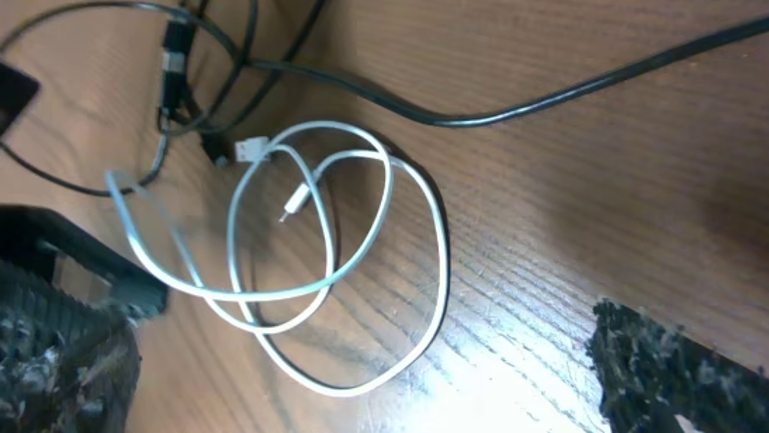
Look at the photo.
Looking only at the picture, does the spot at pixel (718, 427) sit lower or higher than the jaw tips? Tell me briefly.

The spot at pixel (718, 427) is lower in the picture.

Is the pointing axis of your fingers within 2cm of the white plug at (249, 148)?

No.

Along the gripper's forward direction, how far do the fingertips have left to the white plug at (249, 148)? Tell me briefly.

The approach-axis offset between the TCP and the white plug at (249, 148) is 178mm.

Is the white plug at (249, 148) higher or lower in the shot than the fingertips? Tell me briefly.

The white plug at (249, 148) is higher in the shot.

